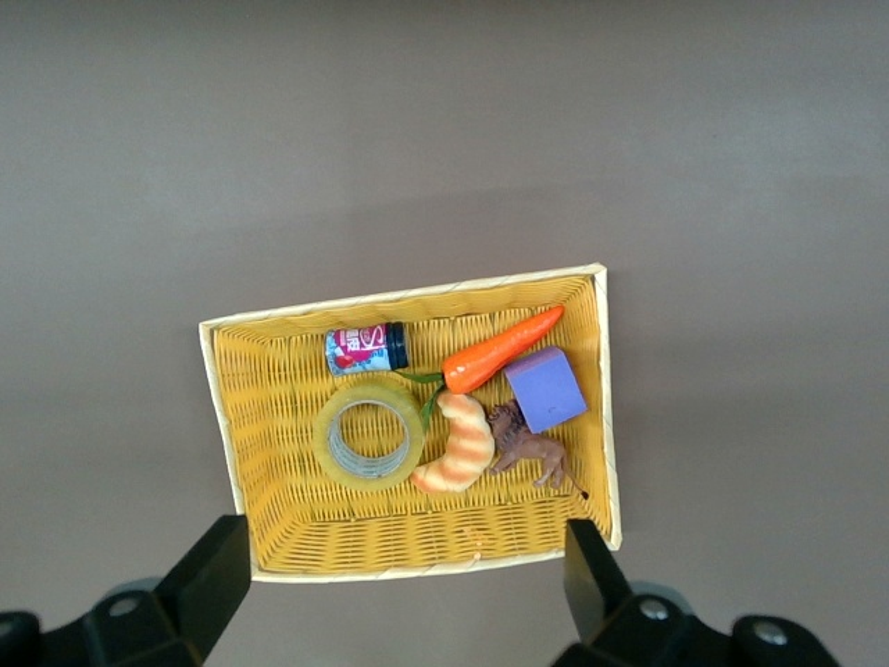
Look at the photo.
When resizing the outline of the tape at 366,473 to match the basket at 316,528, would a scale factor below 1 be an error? yes
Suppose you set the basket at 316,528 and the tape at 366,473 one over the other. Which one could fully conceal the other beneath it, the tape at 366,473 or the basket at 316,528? the basket
